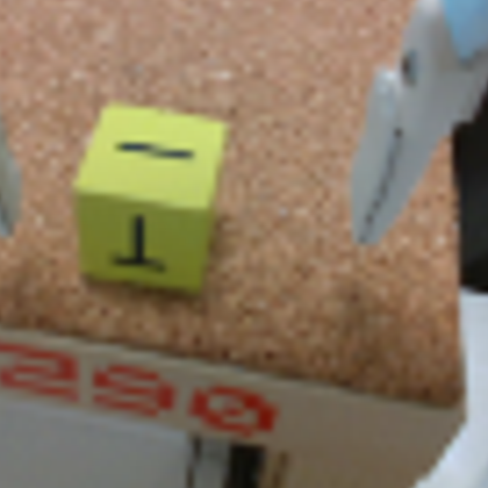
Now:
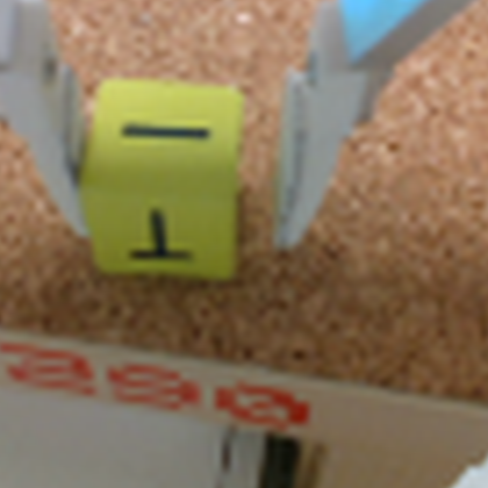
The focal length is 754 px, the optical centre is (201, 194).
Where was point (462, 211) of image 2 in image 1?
[414, 240]
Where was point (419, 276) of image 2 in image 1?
[377, 293]
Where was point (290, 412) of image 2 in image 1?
[258, 417]
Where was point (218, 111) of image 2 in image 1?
[206, 136]
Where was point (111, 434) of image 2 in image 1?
[82, 462]
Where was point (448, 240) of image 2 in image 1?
[403, 264]
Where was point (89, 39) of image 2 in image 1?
[88, 83]
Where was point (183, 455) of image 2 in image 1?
[151, 484]
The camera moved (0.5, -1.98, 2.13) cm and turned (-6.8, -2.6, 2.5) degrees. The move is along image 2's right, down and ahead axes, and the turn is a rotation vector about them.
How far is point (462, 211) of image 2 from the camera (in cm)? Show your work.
Same point in image 1: (414, 240)
Lens distortion: small
Corrected for the turn = (414, 240) rotated by (6.8, 2.6, -2.5) degrees = (451, 140)
Shift in y = 140 - 211 = -71 px
Pixels from centre = 140 - 194 = -54 px
Depth = (focal length · move down - pixels from centre · move ahead) / shift = (754 · (-1.98) - (-54) · 2.13) / (-71) = (-1492.92 - (-115.02)) / (-71) = -1377.9 / (-71) = 19.4 cm
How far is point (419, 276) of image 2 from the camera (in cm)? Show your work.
Same point in image 1: (377, 293)
Lens distortion: small
Corrected for the turn = (377, 293) rotated by (6.8, 2.6, -2.5) degrees = (414, 195)
Shift in y = 195 - 276 = -81 px
Pixels from centre = 195 - 194 = 1 px
Depth = (focal length · move down - pixels from centre · move ahead) / shift = (754 · (-1.98) - 1 · 2.13) / (-81) = (-1492.92 - 2.13) / (-81) = -1495.05 / (-81) = 18.5 cm
